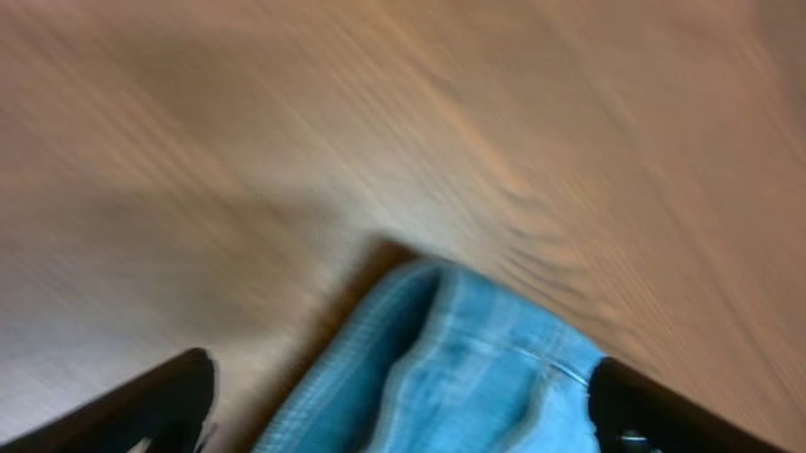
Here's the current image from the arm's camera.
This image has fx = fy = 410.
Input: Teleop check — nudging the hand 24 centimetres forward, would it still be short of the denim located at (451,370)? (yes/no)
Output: no
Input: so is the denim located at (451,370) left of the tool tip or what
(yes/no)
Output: no
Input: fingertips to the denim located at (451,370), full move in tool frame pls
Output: right 2.7 centimetres, down 10.2 centimetres, forward 10.1 centimetres
